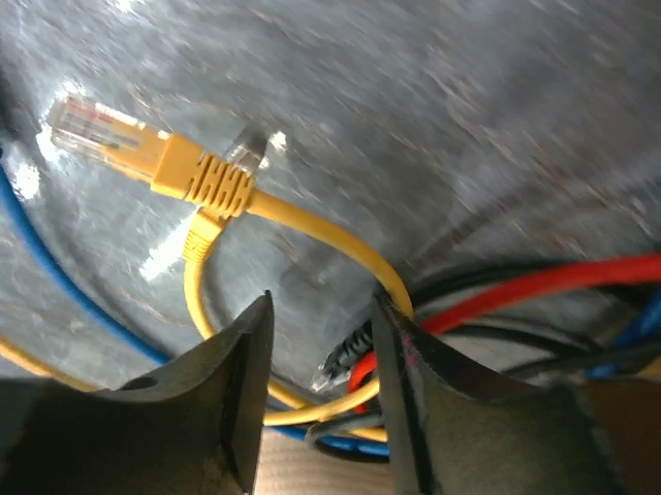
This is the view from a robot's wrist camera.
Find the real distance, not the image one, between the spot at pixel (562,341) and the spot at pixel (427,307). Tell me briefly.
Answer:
Close to 52 millimetres.
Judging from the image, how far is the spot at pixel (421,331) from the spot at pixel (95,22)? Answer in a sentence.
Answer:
It comes to 116 millimetres.
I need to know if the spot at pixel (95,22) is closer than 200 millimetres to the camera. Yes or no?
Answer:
yes
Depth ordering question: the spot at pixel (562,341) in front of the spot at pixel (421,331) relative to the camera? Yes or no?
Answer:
no
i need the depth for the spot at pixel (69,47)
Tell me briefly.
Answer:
Roughly 107 millimetres.
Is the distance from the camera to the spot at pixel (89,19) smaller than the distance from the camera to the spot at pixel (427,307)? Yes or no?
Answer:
yes
